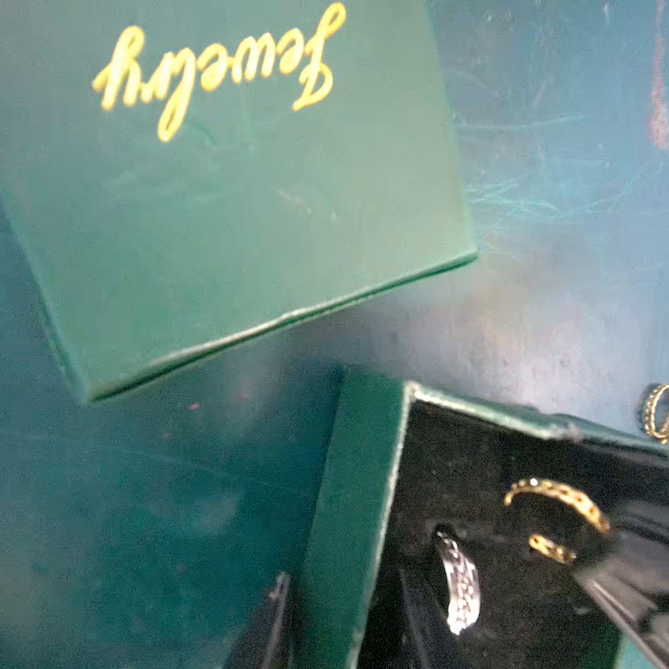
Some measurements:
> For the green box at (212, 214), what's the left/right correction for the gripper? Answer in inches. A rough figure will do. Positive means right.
-1
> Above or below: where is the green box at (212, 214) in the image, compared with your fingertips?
above
